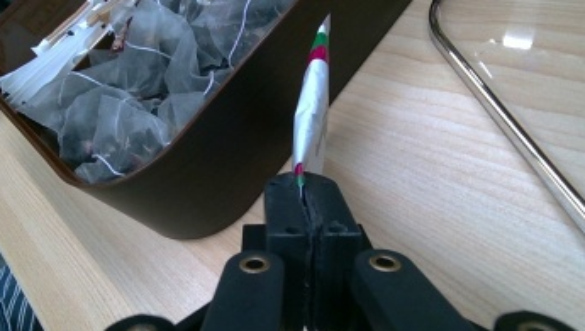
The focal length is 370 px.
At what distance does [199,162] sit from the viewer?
5.60 inches

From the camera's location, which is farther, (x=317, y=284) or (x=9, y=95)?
(x=9, y=95)

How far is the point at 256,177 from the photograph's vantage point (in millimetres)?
174

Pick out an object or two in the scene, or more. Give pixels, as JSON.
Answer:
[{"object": "thin white sachet", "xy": [312, 111]}]

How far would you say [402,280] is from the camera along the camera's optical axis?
6.6 cm

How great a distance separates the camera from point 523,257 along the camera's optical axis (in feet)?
0.443

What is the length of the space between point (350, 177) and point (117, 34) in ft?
0.511

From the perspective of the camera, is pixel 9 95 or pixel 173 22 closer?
pixel 173 22

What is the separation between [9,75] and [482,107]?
0.280 meters

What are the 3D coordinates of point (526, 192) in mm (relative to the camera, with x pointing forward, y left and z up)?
(146, -89, -10)

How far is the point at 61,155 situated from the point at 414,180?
164mm

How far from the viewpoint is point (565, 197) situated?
140mm

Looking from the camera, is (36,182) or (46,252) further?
(36,182)

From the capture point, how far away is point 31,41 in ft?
0.913

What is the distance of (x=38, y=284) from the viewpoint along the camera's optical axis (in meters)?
0.204

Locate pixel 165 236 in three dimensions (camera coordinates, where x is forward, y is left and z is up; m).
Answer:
(0.181, 0.064, -0.036)

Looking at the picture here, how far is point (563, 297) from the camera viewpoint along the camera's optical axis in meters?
0.126

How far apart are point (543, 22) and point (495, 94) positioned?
4.4 cm
